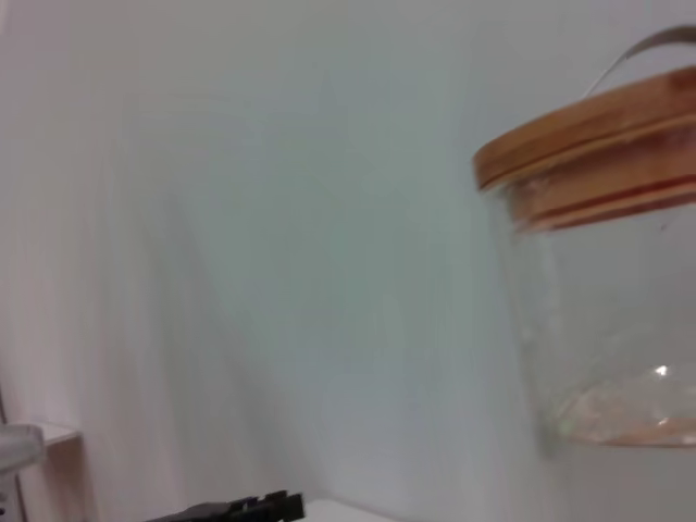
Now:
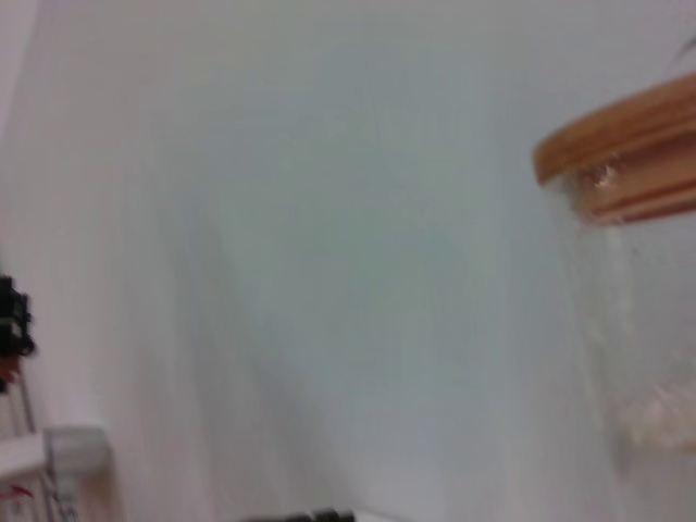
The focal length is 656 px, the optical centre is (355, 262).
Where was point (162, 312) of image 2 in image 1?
[131, 305]
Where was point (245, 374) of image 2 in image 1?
[213, 367]
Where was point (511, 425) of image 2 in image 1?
[470, 419]
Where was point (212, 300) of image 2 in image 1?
[180, 293]
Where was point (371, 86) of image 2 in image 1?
[335, 82]
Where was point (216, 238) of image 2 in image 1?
[184, 231]
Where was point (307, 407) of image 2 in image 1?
[274, 400]
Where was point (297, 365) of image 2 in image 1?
[264, 359]
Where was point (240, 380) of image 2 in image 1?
[209, 373]
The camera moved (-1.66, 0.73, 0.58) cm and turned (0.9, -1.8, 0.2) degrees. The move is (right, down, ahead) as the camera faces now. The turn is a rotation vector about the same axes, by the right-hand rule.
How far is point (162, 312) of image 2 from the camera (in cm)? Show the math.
Match in image 1: (131, 305)
Lens distortion: small
Corrected for the turn = (131, 305) rotated by (-0.9, 1.8, -0.2) degrees = (154, 316)
Parallax in x = 154 − 162 = -8 px, too small to triangulate
Estimated depth ≈ 125.4 cm
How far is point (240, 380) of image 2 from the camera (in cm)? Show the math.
Match in image 1: (209, 373)
Lens distortion: small
Corrected for the turn = (209, 373) rotated by (-0.9, 1.8, -0.2) degrees = (231, 383)
Parallax in x = 231 − 240 = -9 px, too small to triangulate
Estimated depth ≈ 105.7 cm
